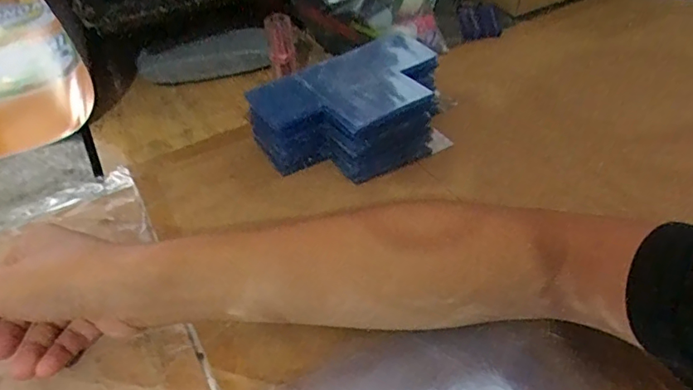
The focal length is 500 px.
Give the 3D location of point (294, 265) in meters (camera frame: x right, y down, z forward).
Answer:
(-0.030, 0.041, 0.285)

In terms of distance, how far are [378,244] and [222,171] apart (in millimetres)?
225

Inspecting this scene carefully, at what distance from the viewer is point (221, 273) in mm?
283

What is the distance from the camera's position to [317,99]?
1.421 ft

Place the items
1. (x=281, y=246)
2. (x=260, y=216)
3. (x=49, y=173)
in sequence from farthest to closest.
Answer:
1. (x=49, y=173)
2. (x=260, y=216)
3. (x=281, y=246)

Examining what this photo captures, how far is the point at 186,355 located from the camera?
1.050ft

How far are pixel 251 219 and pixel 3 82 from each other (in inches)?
17.27

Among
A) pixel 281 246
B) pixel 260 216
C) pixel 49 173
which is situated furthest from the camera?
pixel 49 173

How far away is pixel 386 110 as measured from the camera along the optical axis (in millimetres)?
411

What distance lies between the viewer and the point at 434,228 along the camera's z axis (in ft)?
0.935

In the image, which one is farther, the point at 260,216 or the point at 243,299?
the point at 260,216

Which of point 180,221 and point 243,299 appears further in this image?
point 180,221

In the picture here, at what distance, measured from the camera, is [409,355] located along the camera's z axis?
0.309 m

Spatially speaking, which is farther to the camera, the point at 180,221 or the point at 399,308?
the point at 180,221

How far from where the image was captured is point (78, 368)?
31.7cm

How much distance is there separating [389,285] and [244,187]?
0.203 meters

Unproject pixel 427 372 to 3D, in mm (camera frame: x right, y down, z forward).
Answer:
(49, 108, 303)

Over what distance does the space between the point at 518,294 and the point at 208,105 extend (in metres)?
0.389

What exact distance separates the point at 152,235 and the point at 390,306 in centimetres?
21.5

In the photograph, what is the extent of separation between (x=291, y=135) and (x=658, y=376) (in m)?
0.318

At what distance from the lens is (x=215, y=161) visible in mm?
469

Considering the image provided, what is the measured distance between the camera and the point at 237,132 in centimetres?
49.5

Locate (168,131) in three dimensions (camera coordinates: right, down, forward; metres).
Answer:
(-0.183, -0.065, 0.512)
